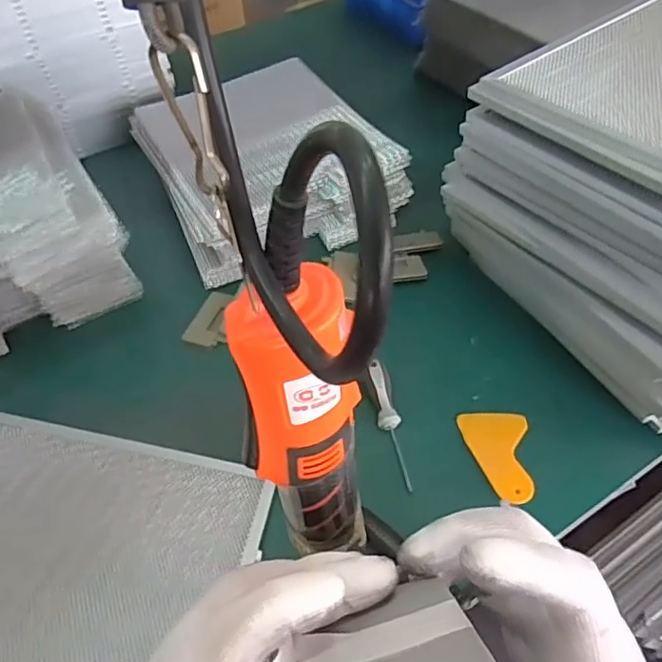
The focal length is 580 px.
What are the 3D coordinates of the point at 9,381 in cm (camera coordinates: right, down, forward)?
(-36.8, 5.8, 67.0)

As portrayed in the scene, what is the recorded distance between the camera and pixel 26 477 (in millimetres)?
543

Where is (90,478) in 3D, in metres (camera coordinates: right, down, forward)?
(-0.228, 0.141, 0.556)

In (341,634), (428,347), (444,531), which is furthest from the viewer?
(428,347)

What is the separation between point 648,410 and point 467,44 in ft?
2.240

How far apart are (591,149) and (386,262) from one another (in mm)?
459

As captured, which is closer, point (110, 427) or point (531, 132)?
point (531, 132)

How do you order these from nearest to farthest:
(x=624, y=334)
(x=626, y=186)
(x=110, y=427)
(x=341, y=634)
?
(x=341, y=634), (x=626, y=186), (x=624, y=334), (x=110, y=427)

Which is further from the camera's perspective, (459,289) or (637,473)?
(459,289)

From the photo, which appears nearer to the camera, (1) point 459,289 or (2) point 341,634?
(2) point 341,634

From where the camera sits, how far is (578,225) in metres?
0.529

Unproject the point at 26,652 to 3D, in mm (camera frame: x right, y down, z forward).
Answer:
(-238, 252, 457)

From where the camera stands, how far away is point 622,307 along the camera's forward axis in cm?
52.1

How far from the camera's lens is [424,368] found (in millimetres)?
671

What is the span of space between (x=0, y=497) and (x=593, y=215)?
1.920ft

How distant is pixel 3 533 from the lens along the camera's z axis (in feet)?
1.656

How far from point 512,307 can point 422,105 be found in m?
0.547

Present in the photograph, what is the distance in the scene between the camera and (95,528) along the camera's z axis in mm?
529

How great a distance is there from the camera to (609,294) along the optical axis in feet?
1.731

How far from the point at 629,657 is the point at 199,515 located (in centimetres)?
40.5

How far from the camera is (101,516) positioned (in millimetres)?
536

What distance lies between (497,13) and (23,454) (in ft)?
2.937

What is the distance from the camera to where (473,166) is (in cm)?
60.1
